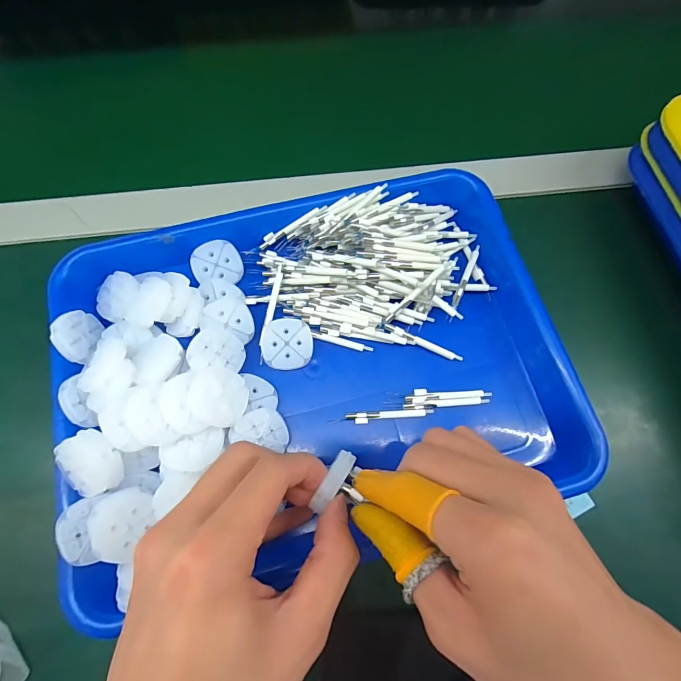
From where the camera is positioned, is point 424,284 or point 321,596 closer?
point 321,596

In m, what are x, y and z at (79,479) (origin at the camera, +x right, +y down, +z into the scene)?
(-0.146, 0.078, 0.217)

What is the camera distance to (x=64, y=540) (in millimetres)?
210

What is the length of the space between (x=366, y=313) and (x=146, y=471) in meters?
0.176

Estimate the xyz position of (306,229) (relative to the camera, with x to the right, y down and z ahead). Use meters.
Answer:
(-0.025, -0.082, 0.288)

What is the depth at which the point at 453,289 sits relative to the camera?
0.287 meters

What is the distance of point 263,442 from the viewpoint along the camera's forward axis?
0.245 meters

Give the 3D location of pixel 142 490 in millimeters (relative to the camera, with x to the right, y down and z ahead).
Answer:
(-118, 90, 233)

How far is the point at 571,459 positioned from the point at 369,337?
154 millimetres

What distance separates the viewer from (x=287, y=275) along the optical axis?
0.283 m

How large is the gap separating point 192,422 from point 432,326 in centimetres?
17.4

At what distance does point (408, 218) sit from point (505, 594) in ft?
0.779

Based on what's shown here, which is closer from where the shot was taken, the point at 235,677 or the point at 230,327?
the point at 235,677

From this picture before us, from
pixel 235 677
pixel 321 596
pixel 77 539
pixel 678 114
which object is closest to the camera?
pixel 235 677

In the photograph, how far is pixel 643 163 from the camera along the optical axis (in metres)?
0.309

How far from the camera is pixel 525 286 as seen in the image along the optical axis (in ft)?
0.925

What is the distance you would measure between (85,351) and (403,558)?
0.228m

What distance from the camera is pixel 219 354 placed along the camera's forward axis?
254mm

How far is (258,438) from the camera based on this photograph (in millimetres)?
243

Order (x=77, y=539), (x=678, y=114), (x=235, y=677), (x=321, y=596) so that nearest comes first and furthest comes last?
(x=235, y=677) → (x=321, y=596) → (x=77, y=539) → (x=678, y=114)

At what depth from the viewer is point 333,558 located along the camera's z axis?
173 millimetres

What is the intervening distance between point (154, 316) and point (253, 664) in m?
0.198

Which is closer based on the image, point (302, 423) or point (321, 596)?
point (321, 596)
